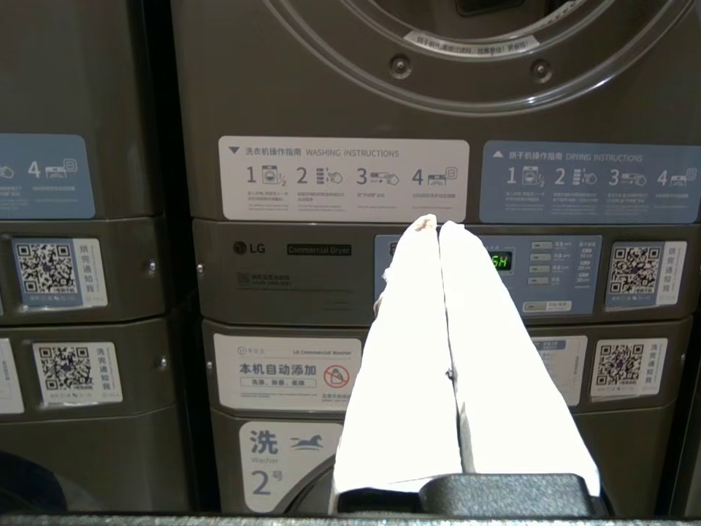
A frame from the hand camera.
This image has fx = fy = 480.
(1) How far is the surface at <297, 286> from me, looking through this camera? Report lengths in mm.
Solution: Somewhere near 589 millimetres.
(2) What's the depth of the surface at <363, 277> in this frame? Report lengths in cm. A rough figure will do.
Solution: Maybe 58 centimetres.
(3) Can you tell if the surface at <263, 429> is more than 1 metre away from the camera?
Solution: no
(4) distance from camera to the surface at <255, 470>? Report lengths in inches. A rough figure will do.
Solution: Looks like 26 inches.
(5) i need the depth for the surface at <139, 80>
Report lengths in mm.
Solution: Roughly 573 millimetres.
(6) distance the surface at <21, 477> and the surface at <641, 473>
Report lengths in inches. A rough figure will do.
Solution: Around 34 inches, point to point.
